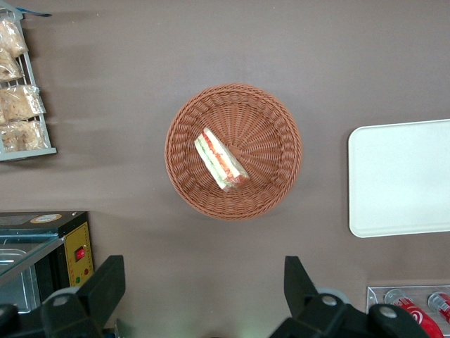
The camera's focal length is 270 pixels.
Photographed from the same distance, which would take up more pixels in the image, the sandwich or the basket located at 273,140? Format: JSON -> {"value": "the basket"}
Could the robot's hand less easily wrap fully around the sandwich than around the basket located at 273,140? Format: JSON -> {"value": "no"}
